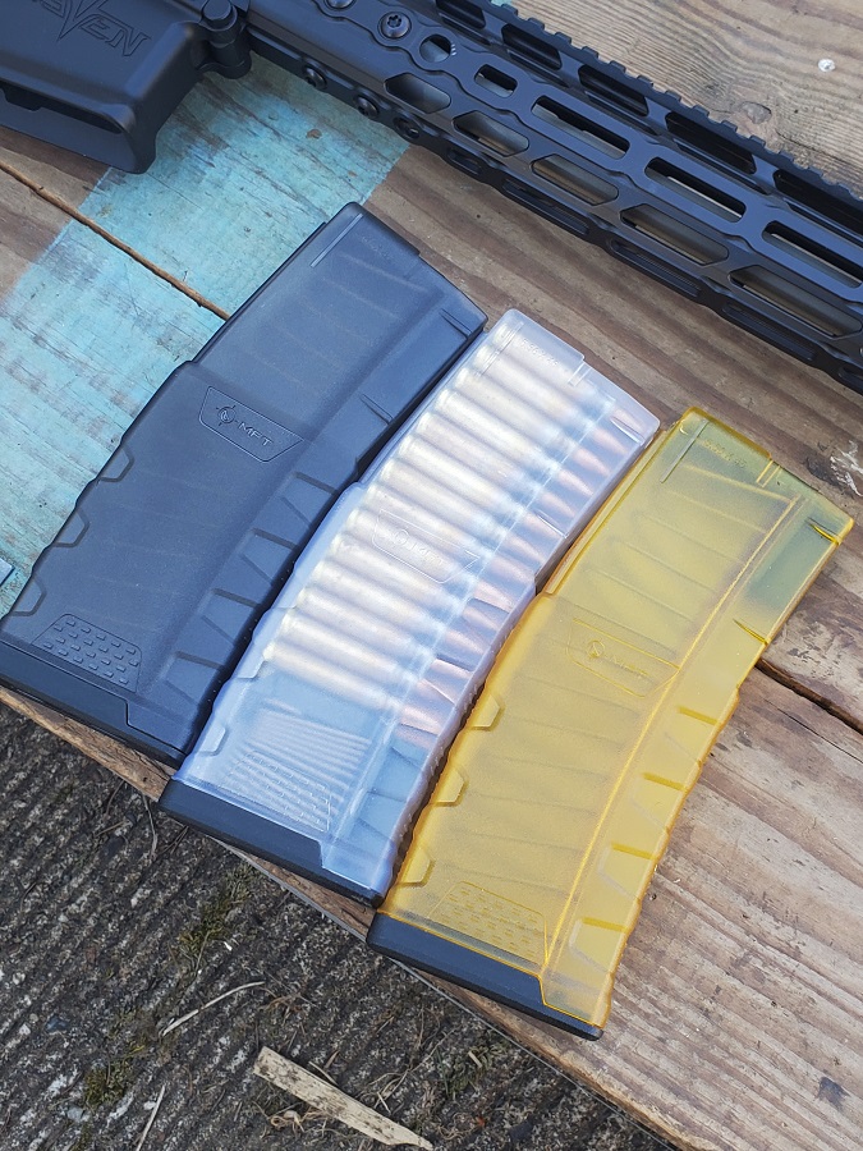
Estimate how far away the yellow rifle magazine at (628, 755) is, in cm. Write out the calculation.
Opposite edges: (749, 440), (476, 993)
Physical span: about 18.8 cm
Span in pixels = sqrt((749 - 476)^2 + (993 - 440)^2) = 617 px
Focal length: about 860 px
Distance = focal length * physical span / span in pixels = 860 * 18.8 / 617 = 26.2 cm
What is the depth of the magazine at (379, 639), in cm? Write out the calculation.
Opposite edges: (564, 343), (264, 858)
Physical span: about 18.7 cm
Span in pixels = sqrt((564 - 264)^2 + (858 - 343)^2) = 596 px
Distance = focal length * physical span / span in pixels = 860 * 18.7 / 596 = 27.0 cm
